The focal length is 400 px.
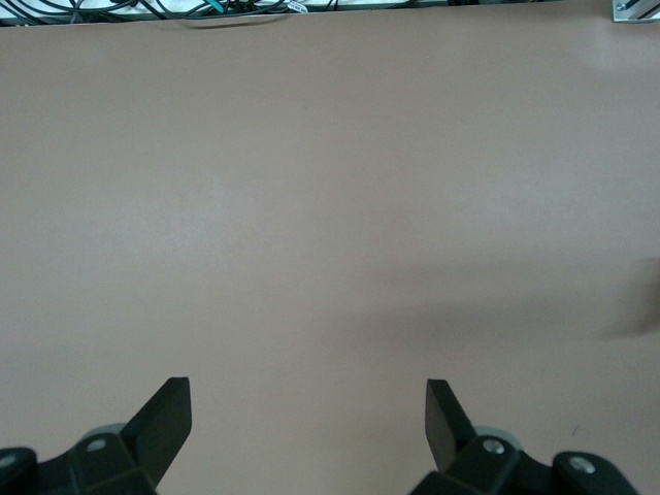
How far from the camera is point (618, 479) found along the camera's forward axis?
0.092 metres

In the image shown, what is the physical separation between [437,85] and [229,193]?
36.3cm

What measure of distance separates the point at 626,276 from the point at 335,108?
1.757ft

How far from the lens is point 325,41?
612mm

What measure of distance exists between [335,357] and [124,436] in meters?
0.522

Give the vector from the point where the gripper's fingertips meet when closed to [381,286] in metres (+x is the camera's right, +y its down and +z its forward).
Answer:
(0.085, -0.009, 0.458)

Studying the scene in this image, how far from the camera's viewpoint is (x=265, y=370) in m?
0.618

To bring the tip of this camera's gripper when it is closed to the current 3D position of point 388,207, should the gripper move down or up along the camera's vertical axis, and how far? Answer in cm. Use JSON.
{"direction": "up", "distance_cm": 13.1}

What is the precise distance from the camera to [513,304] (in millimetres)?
631

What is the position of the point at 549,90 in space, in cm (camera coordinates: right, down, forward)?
(34.0, -25.5, 62.5)

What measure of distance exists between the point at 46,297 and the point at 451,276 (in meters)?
0.622

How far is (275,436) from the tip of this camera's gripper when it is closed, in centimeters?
51.5

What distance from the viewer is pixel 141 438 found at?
0.377ft

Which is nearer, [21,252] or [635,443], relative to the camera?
[21,252]

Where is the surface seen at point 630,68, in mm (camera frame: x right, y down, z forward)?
(471, -291, 628)

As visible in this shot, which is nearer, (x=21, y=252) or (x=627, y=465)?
(x=21, y=252)

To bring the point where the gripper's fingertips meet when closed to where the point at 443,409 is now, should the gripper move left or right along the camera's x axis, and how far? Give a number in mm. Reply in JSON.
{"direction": "right", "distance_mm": 45}

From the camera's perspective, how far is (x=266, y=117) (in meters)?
0.611

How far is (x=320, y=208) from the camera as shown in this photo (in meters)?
0.616

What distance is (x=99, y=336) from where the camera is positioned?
23.94 inches

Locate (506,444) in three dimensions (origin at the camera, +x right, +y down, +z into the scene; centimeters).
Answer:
(4.5, 5.0, 10.3)

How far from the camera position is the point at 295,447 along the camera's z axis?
622mm

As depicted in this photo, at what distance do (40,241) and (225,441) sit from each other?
41.6 cm

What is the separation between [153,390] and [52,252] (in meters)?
0.261
